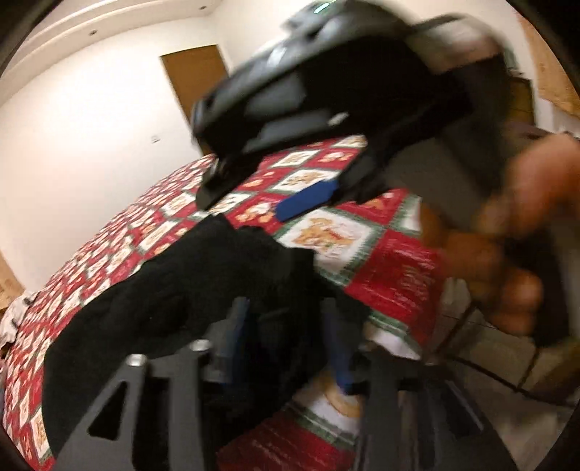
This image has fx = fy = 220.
the spot at pixel [226, 111]-to-spot at pixel [154, 106] depth gap	176.1 cm
camera depth of the spot at pixel [323, 177]	33.2 cm
depth reading for the spot at pixel [361, 262]	18.5 cm
extra camera distance the spot at pixel [226, 72] compared to the spot at pixel [462, 239]	221.9 cm
range to the spot at pixel [97, 290]	31.1 cm
the spot at pixel [323, 177] → the spot at pixel [226, 111] length	28.6 cm
